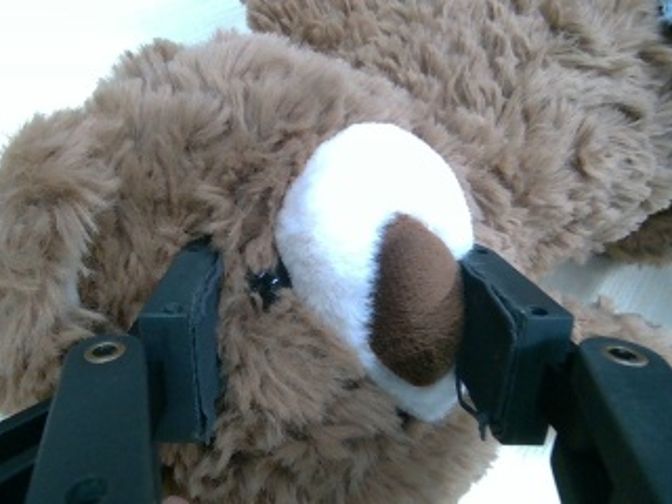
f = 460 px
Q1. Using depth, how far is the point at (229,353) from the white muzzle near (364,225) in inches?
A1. Approximately 1.6 in.

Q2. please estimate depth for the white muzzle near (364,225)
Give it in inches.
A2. 3.9 in, roughly.

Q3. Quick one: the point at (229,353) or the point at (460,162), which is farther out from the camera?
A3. Probably the point at (460,162).

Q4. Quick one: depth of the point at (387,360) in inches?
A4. It's about 3.9 in away.

